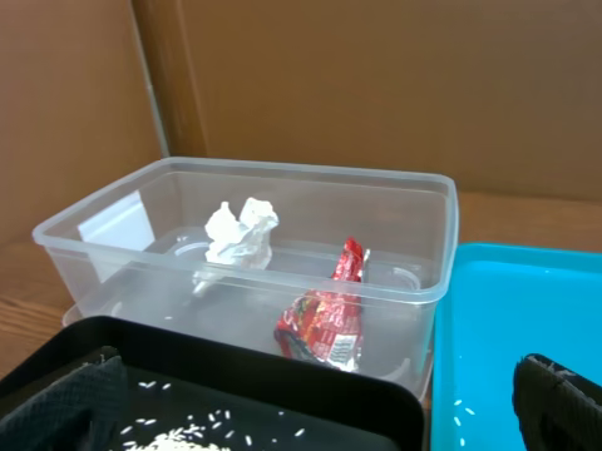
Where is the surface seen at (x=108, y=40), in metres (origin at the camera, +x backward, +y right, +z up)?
(-0.666, -0.308, 0.297)

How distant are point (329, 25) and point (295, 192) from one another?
28.6cm

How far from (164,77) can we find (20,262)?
1.314 feet

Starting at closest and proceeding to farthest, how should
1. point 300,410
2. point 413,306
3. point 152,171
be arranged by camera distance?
point 413,306, point 300,410, point 152,171

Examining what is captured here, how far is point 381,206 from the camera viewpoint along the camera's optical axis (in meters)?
0.397

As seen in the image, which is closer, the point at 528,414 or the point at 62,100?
the point at 528,414

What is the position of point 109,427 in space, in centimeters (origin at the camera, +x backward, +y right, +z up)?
(-9.1, -4.2, -4.5)

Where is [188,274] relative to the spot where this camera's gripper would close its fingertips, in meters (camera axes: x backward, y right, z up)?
(-0.180, -0.078, 0.001)

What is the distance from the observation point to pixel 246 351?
27.7 cm

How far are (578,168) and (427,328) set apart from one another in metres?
0.422

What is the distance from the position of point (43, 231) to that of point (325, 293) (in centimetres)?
23.5

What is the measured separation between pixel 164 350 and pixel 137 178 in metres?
0.197

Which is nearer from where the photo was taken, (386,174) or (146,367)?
(146,367)

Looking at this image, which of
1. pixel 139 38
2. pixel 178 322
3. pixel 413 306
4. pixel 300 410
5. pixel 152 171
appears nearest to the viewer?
pixel 413 306

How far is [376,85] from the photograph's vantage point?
1.900 ft

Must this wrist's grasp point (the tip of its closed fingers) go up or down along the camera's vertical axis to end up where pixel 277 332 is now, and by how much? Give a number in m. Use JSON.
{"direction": "down", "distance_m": 0.040}

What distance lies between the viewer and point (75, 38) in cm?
61.2

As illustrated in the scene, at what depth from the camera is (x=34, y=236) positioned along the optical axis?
0.318m

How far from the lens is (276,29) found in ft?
1.981

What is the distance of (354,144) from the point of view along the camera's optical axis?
63.7cm

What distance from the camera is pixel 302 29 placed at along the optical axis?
587 mm

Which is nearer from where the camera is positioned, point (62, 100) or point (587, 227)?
point (587, 227)

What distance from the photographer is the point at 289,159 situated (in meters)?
0.704

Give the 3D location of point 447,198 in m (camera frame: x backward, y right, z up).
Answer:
(-0.354, 0.129, 0.024)

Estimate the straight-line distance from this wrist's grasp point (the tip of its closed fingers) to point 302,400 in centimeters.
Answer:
19.8

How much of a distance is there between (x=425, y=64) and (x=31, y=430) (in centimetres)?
57.1

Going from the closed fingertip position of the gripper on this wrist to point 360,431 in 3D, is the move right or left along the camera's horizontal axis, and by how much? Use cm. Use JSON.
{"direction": "right", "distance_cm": 3.5}
